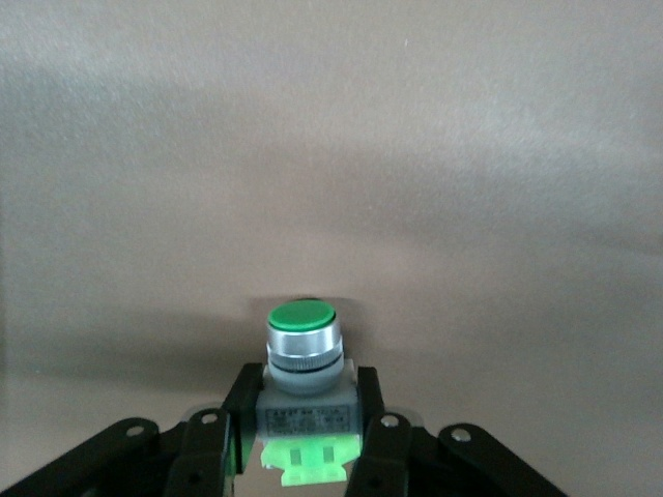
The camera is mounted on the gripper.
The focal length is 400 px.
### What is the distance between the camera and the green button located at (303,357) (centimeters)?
14.0 centimetres

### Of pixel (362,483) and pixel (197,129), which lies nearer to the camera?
Pixel (362,483)

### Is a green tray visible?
Nope

